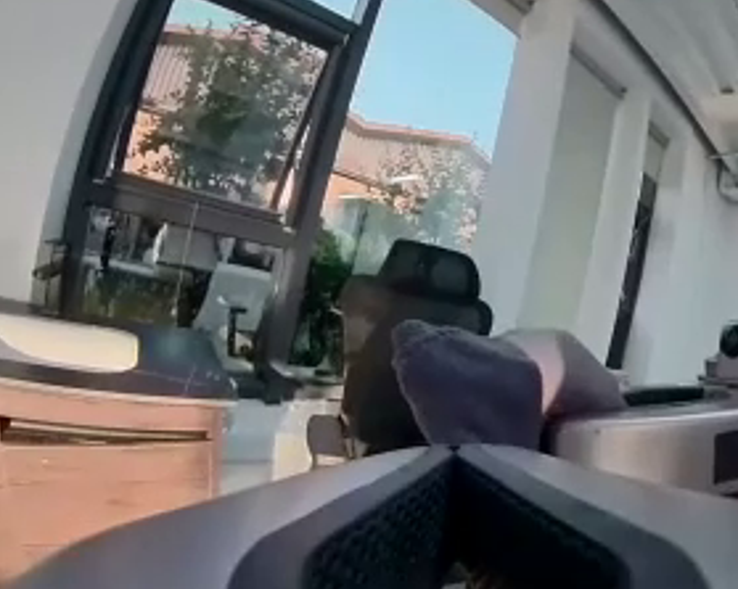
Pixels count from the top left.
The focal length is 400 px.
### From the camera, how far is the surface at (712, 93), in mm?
Seen from the camera, the surface at (712, 93) lies at a depth of 2312 millimeters.

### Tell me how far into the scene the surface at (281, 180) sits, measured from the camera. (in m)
The surface at (281, 180) has a depth from the camera of 1.564 meters.

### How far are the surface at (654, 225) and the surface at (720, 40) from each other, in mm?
The distance separating the surface at (654, 225) and the surface at (720, 40) is roughly 1597 millimeters.

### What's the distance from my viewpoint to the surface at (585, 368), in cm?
From where the picture was taken, the surface at (585, 368) is about 14.4 centimeters away.

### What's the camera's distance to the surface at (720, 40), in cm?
The camera is separated from the surface at (720, 40) by 173.6 centimeters.

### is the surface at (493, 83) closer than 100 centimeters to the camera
No

